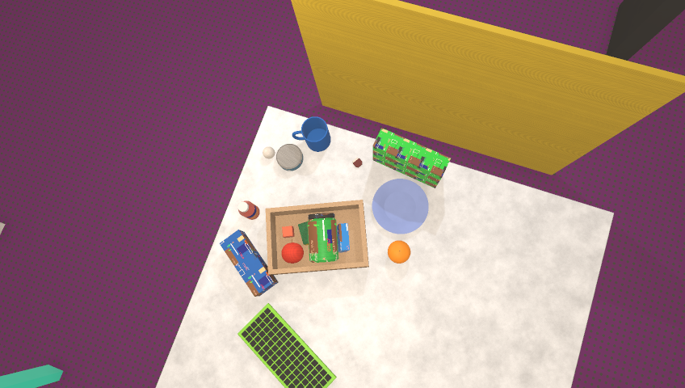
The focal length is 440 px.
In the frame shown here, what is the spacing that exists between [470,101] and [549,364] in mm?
942

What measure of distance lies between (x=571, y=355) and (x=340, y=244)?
2.431ft

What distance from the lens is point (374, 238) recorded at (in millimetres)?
1396

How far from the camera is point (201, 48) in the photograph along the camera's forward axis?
2402 mm

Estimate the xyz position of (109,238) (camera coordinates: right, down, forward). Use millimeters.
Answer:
(-1168, 221, 2228)

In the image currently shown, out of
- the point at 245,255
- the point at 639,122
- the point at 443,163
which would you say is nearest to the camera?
the point at 443,163

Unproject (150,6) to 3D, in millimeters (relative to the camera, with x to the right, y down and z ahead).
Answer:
(-1070, -1047, 2479)

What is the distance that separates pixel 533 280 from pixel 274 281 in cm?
77.9

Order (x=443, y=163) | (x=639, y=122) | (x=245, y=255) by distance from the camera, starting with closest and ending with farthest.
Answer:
1. (x=443, y=163)
2. (x=245, y=255)
3. (x=639, y=122)

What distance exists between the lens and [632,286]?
78.79 inches

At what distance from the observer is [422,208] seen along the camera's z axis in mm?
1393

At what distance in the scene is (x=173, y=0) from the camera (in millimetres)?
2475

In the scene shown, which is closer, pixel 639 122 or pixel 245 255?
pixel 245 255

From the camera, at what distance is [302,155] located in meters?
1.45

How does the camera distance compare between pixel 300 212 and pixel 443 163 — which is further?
pixel 300 212

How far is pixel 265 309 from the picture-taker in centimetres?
136.4

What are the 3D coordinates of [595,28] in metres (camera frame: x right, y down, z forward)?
(1.286, -0.839, 2.258)

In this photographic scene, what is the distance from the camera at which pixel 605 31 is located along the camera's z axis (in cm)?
225.2

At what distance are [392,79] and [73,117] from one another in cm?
175.9

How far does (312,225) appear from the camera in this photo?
1.30 metres

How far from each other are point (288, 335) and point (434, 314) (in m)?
0.45

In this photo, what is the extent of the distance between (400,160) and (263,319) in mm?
635

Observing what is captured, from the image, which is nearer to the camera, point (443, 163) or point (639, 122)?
point (443, 163)
